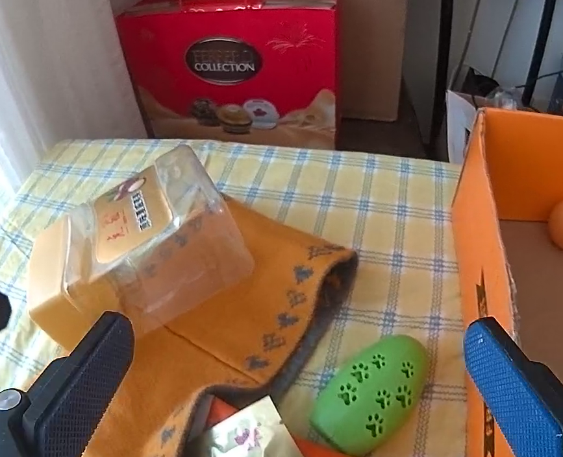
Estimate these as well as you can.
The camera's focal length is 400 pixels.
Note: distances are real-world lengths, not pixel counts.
Query: Find the distance between pixel (399, 185) and pixel (343, 48).
Result: Around 14 in
Query: Find the distance between pixel (233, 159) and pixel (258, 446).
Result: Around 10 in
Query: Find the distance between pixel (402, 287) and pixel (304, 37).
Result: Around 14 in
Query: Need the closer of pixel (402, 287) and pixel (258, 446) to the camera.
Result: Pixel (258, 446)
Query: Is pixel (399, 185) less than 7.7 in away from where the picture was taken?
Result: No
